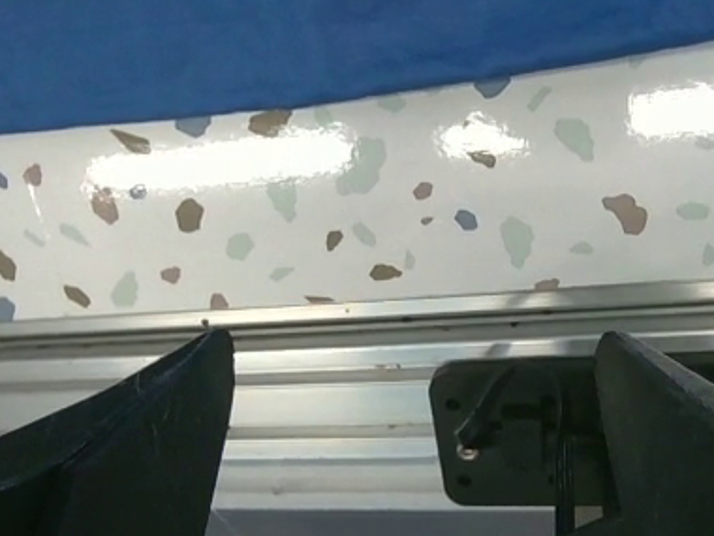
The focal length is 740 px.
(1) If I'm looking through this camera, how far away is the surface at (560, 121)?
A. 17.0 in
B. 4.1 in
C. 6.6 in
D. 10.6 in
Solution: D
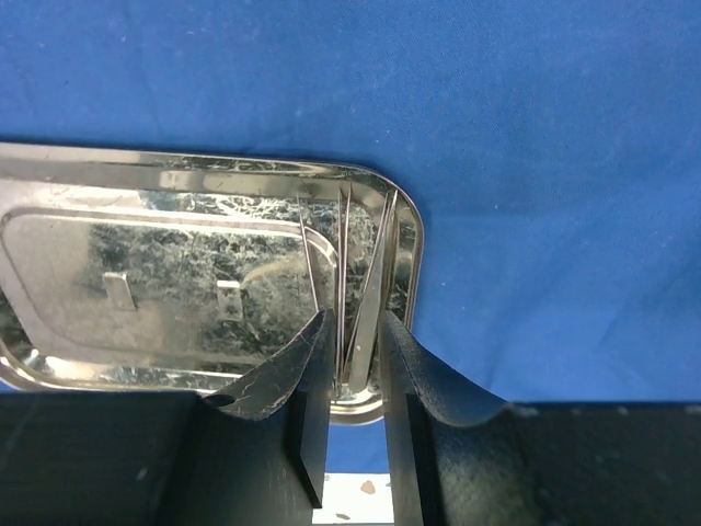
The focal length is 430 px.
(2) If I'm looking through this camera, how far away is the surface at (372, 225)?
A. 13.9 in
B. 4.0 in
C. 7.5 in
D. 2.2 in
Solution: C
